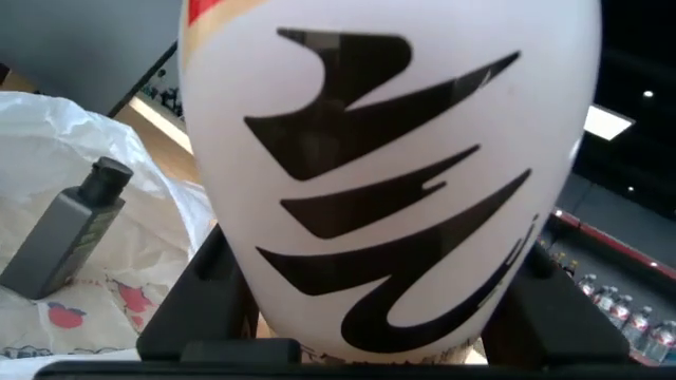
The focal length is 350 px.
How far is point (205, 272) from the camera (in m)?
0.08
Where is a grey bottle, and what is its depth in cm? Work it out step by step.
Position in the image: (69, 226)
Edges: (45, 212), (94, 247)
Span in pixels = √((94 - 45)² + (247 - 212)²) = 60 px
Physical span ≈ 5.6 cm
Distance = focal length × physical span / span in pixels = 350 × 5.6 / 60 = 32.7 cm
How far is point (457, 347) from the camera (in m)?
0.08
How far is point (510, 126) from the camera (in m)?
0.05
